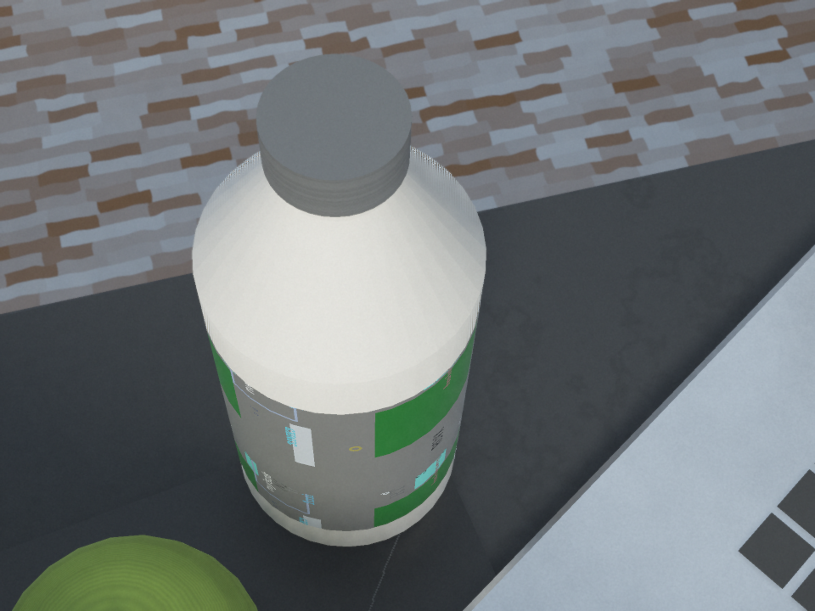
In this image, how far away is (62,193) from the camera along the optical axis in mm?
1186

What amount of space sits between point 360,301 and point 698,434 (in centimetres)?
16.0

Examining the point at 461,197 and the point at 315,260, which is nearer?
the point at 315,260

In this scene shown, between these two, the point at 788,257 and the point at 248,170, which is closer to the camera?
the point at 248,170

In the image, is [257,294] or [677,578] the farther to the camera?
[677,578]

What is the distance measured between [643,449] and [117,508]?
0.524 ft

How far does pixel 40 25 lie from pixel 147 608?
1.088 metres

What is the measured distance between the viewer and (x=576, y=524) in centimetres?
36.7

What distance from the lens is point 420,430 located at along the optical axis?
0.312m

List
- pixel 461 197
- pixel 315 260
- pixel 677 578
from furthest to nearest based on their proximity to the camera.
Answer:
pixel 677 578
pixel 461 197
pixel 315 260

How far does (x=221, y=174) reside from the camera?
120.1cm

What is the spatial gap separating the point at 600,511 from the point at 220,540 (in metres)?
0.113

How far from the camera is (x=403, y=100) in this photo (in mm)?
244

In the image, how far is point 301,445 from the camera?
30.7 centimetres

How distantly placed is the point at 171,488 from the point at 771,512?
0.179 meters

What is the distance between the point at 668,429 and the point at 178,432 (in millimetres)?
151

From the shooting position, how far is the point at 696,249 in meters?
0.428

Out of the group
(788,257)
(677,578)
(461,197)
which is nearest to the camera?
(461,197)

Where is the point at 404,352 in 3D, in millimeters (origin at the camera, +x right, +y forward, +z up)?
(-1, 271, -10)

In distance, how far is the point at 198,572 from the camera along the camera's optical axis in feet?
1.035

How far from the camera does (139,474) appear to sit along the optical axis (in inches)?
15.15

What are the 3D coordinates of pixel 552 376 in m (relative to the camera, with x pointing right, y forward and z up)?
(0.047, 0.404, -0.023)

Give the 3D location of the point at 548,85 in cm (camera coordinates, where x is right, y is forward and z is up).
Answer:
(14.1, 126.1, 22.1)
